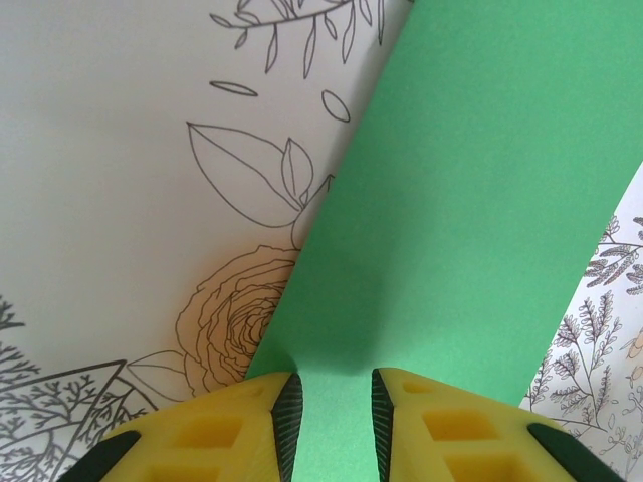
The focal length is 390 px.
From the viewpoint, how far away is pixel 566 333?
0.134 metres

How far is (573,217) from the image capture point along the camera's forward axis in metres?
0.110

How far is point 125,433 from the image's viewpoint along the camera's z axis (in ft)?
0.209

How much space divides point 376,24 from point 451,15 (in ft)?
0.055

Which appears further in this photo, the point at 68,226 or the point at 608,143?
the point at 608,143

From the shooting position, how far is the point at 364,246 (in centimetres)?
8.6

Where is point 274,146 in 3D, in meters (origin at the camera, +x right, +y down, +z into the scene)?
(-0.009, -0.017, 0.071)

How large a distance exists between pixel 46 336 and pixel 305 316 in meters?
0.048

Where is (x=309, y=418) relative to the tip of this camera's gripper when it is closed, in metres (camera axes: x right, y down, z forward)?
(-0.006, 0.009, 0.003)

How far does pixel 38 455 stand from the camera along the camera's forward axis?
73 mm

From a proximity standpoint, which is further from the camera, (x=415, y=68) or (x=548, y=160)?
(x=548, y=160)

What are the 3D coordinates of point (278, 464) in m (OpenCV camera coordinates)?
(-0.010, 0.046, 0.081)

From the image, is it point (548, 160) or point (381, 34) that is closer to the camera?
point (381, 34)

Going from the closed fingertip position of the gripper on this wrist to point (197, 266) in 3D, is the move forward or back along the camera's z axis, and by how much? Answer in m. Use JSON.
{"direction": "back", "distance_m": 0.021}

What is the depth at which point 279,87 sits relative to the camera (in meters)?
0.068

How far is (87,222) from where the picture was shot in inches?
2.48

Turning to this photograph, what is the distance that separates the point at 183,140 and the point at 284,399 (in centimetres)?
5.3

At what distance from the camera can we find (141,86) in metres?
0.060

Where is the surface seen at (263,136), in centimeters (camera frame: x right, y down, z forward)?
(-1.1, -1.9, 7.0)

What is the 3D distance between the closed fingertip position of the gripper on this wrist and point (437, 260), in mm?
39

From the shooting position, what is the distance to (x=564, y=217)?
0.356ft

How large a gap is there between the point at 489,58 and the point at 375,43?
0.090 feet

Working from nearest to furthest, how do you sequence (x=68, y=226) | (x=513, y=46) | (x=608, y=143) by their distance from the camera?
1. (x=68, y=226)
2. (x=513, y=46)
3. (x=608, y=143)

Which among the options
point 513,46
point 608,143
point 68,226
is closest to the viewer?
point 68,226

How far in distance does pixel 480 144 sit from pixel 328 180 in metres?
0.038

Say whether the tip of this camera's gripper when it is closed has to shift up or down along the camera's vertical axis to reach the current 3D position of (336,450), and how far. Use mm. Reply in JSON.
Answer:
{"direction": "down", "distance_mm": 22}

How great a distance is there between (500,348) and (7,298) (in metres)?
0.120
